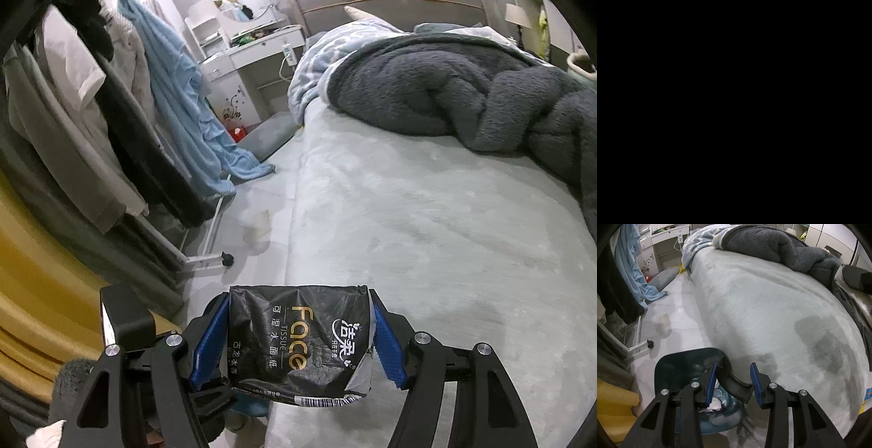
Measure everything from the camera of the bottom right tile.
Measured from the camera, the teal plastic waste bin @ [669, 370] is 28 centimetres away.
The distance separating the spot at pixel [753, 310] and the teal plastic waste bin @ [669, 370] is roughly 31 centimetres.
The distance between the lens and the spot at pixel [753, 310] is 16 centimetres.
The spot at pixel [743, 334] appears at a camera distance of 16 centimetres.
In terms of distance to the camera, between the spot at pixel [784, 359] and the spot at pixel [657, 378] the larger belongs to the spot at pixel [657, 378].
